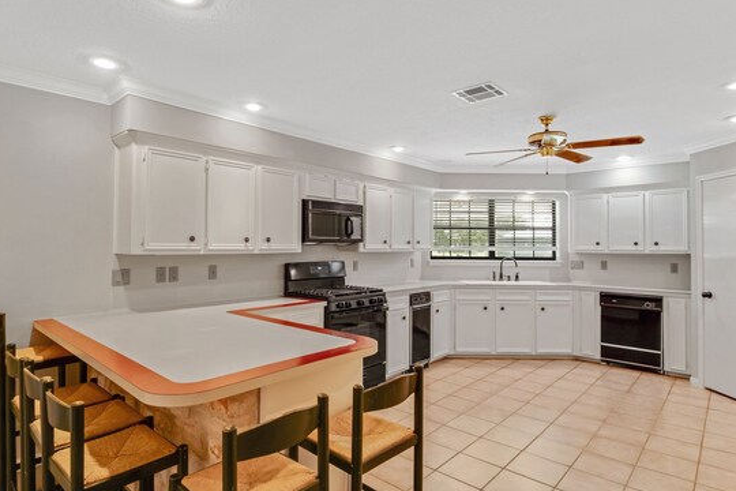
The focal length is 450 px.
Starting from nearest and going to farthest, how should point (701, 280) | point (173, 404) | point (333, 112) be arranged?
point (173, 404)
point (333, 112)
point (701, 280)

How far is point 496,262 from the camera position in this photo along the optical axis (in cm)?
640

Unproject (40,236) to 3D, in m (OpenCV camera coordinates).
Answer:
(-2.17, -0.06, 2.90)

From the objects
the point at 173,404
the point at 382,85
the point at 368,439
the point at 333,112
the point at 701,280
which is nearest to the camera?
the point at 173,404

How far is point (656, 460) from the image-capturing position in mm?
3036

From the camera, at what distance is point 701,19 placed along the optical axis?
229 centimetres

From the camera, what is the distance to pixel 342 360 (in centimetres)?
197

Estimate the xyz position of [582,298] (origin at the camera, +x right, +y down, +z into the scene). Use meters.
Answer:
(2.69, 0.66, 5.68)

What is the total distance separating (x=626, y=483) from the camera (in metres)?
2.73

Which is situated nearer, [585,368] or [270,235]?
[270,235]

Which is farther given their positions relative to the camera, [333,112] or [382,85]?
[333,112]

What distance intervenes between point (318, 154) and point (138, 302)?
2.10 metres

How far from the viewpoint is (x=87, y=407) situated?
6.67ft

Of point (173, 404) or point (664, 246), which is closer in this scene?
point (173, 404)

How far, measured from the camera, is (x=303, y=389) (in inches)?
74.8

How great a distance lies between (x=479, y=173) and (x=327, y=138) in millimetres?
2660

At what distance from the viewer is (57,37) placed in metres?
2.42

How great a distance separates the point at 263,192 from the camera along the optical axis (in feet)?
12.8

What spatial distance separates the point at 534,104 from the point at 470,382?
2.80 m

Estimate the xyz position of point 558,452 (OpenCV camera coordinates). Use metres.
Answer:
(1.33, 1.45, 3.13)

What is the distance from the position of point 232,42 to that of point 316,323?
7.49 feet

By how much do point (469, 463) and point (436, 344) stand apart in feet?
8.37

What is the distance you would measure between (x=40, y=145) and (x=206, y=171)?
107 centimetres
